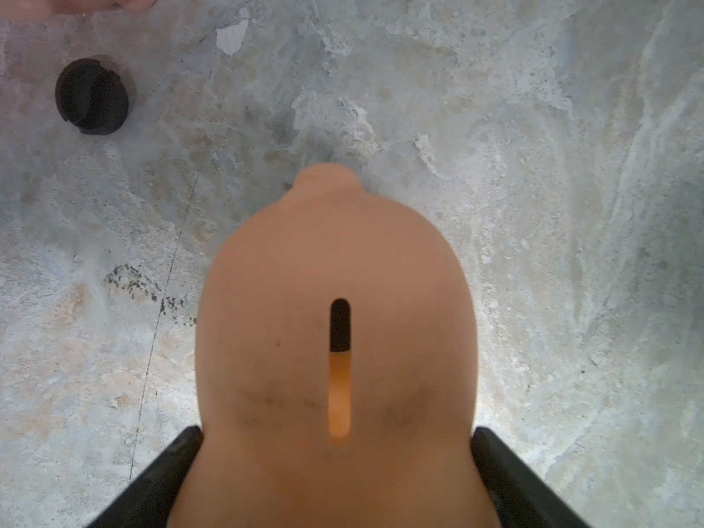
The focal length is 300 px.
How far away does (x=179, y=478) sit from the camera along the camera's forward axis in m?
0.07

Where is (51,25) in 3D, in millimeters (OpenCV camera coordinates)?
(-166, -123, 154)

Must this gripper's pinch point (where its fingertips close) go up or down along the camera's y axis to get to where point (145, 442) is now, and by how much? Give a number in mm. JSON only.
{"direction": "down", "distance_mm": 51}

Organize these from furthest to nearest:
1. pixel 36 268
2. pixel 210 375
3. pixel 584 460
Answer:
pixel 584 460 > pixel 36 268 > pixel 210 375

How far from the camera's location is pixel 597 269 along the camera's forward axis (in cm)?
18.6

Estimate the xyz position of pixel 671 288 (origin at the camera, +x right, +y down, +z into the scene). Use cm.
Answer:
(19.0, 1.4, 19.0)

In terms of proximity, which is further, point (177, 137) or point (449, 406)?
point (177, 137)

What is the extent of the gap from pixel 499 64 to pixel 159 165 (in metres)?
0.20

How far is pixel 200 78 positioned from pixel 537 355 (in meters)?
0.25

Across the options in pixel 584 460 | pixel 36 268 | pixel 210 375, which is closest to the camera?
pixel 210 375

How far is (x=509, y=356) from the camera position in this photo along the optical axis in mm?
184

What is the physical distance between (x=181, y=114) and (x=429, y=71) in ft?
0.47

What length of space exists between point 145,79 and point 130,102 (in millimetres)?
15

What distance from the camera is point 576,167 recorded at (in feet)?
0.59

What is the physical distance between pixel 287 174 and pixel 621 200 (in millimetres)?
195

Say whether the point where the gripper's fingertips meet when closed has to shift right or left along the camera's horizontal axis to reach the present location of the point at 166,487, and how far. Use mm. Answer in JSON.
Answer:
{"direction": "left", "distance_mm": 39}

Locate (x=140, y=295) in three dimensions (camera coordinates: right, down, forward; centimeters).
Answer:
(-12.5, 1.8, 16.6)

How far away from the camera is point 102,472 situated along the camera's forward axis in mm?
170

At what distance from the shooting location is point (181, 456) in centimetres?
7.6

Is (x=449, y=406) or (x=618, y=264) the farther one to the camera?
(x=618, y=264)

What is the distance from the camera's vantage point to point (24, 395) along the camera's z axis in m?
0.16

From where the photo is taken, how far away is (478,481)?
81 mm

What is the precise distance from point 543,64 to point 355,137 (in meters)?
0.11

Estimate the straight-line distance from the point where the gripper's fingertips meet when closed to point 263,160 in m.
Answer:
0.14

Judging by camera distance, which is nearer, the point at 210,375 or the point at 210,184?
the point at 210,375

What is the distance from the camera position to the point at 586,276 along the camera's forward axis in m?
0.18

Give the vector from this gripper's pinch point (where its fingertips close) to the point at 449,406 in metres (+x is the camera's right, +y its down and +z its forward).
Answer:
(0.033, -0.015, -0.010)
